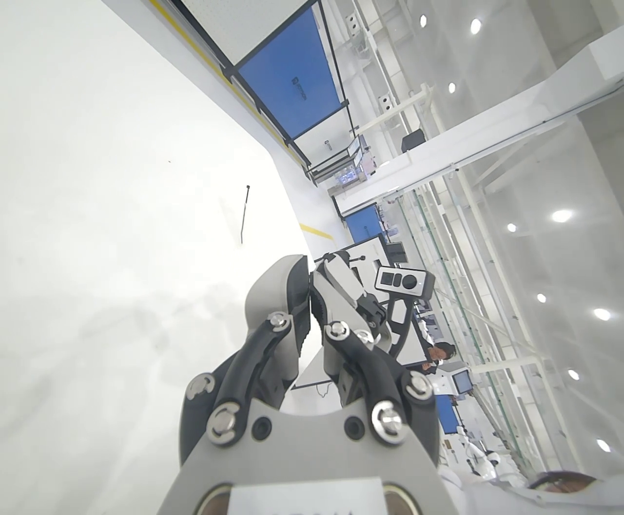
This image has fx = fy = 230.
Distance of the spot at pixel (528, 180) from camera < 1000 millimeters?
No.
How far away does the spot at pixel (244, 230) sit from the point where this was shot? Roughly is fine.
16 inches.
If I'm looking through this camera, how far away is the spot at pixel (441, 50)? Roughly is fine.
135 inches.
